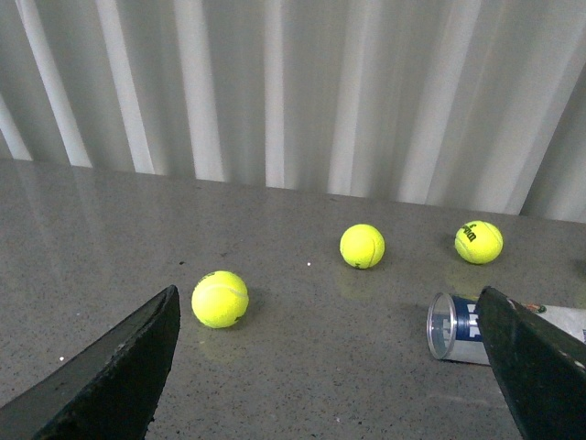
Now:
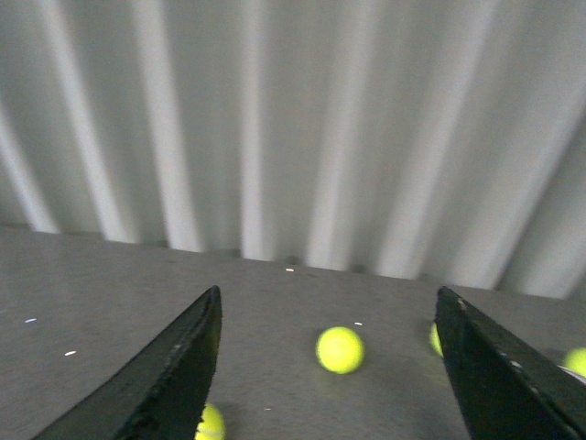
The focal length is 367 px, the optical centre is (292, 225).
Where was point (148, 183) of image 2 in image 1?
[176, 109]
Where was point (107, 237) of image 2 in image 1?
[137, 169]
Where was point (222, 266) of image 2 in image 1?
[245, 191]
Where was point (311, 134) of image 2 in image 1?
[333, 45]
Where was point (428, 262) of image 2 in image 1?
[450, 185]
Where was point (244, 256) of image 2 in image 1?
[268, 183]
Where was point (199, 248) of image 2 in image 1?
[224, 178]
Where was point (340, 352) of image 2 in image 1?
[360, 244]
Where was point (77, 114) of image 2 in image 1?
[110, 33]
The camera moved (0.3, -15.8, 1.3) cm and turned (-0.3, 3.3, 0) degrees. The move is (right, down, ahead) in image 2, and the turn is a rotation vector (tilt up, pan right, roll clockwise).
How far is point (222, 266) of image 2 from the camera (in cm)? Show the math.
In image 1: (245, 191)
Lens distortion: small
With the camera's turn undone = (245, 191) rotated by (0.3, -3.3, 0) degrees = (223, 189)
Parallax in y = 189 − 266 = -77 px
Pixels from centre = 189 − 225 = -36 px
Depth = (focal length × move down − pixels from centre × move ahead) ÷ parallax = (367 × (-15.8) − (-36) × 1.3) ÷ (-77) = (-5798.6 − (-46.8)) ÷ (-77) = -5751.8 ÷ (-77) = 74.7 cm
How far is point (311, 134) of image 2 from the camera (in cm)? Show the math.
In image 1: (333, 45)
Lens distortion: small
With the camera's turn undone = (333, 45) rotated by (0.3, -3.3, 0) degrees = (312, 43)
Parallax in y = 43 − 134 = -91 px
Pixels from centre = 43 − 225 = -182 px
Depth = (focal length × move down − pixels from centre × move ahead) ÷ parallax = (367 × (-15.8) − (-182) × 1.3) ÷ (-91) = (-5798.6 − (-236.6)) ÷ (-91) = -5562 ÷ (-91) = 61.1 cm
